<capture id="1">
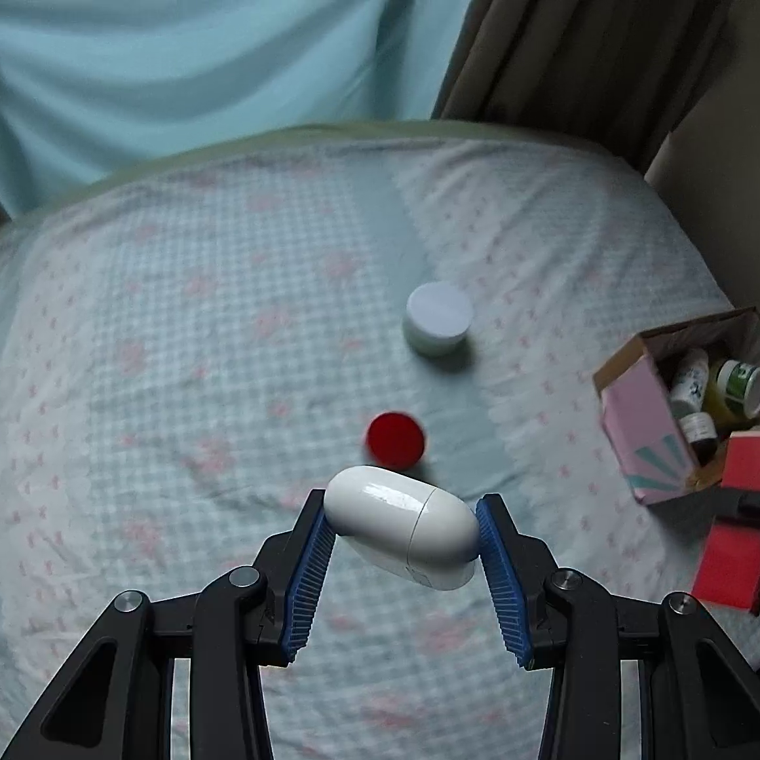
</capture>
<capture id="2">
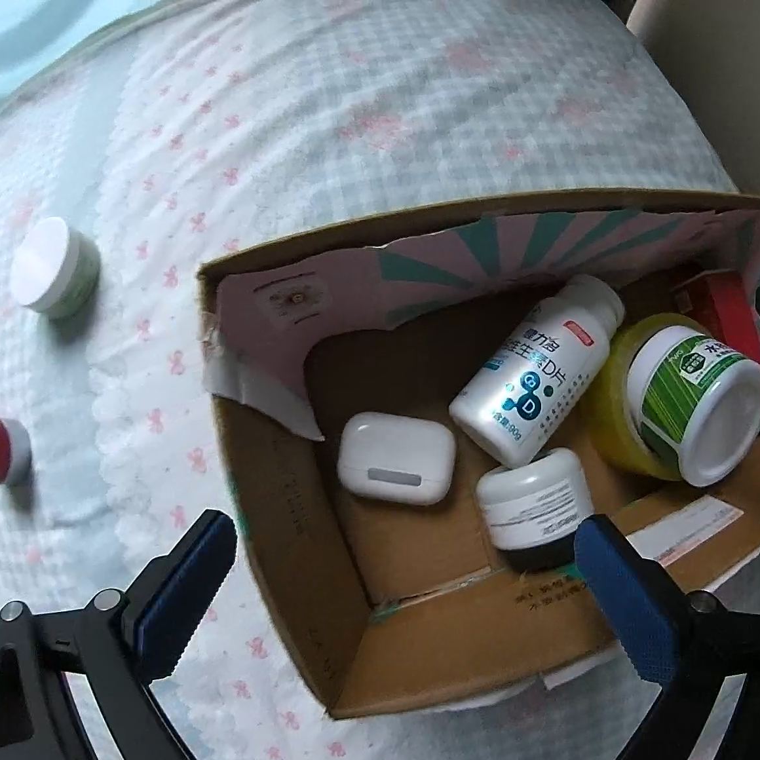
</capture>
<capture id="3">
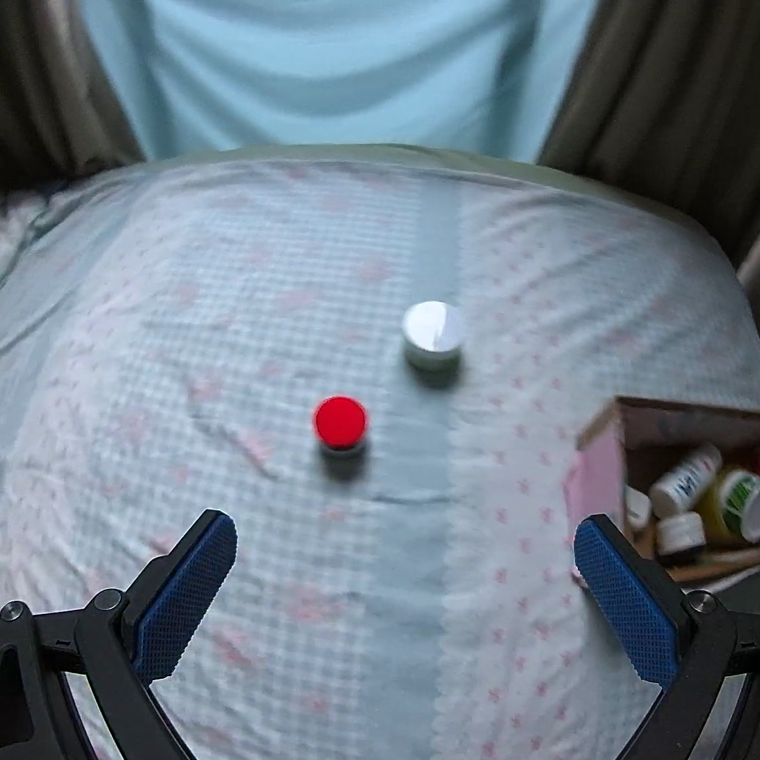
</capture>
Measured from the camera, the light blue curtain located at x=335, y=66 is 68 centimeters away.
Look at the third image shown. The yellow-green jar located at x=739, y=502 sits 32 centimeters from the camera.
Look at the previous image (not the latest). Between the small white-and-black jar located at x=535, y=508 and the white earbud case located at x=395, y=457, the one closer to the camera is the small white-and-black jar.
